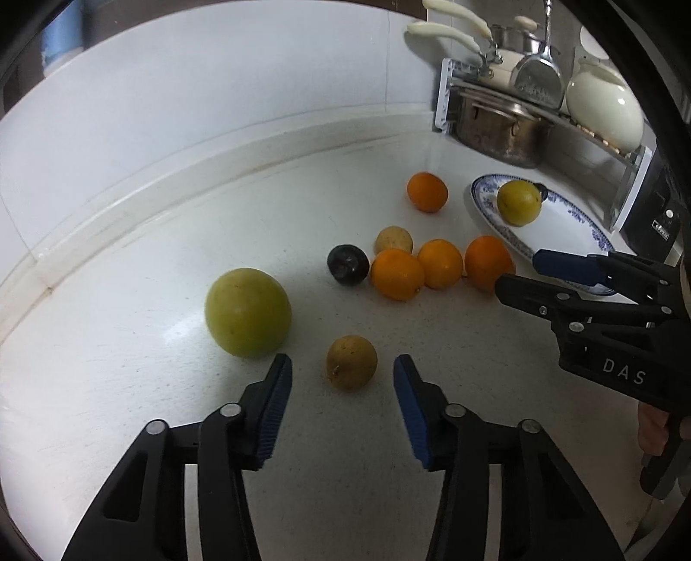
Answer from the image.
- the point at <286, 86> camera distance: 25.8cm
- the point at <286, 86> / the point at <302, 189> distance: 15.7cm
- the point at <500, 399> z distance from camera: 12.3cm
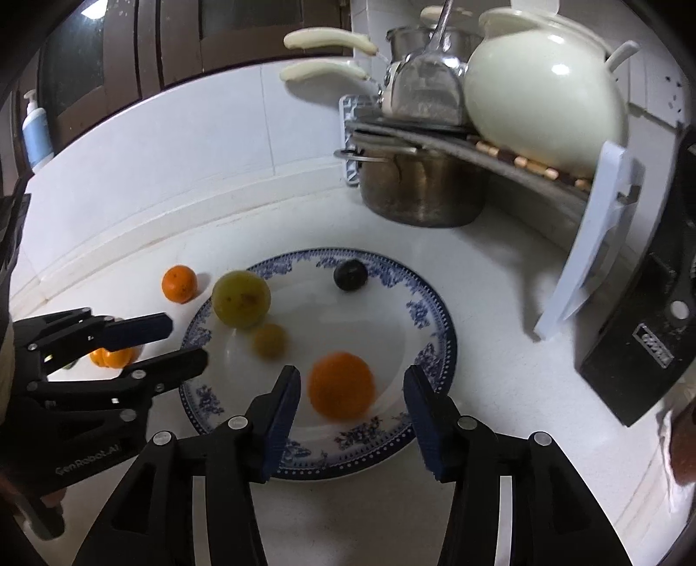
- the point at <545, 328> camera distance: 16.2cm
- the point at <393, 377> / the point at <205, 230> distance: 36.1cm
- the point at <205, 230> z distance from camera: 36.6cm
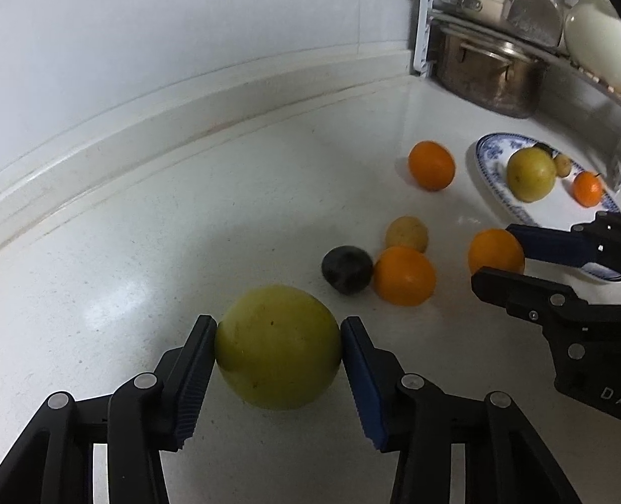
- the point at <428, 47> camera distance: 39.4cm
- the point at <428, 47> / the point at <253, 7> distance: 30.6cm
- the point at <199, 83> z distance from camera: 25.5cm
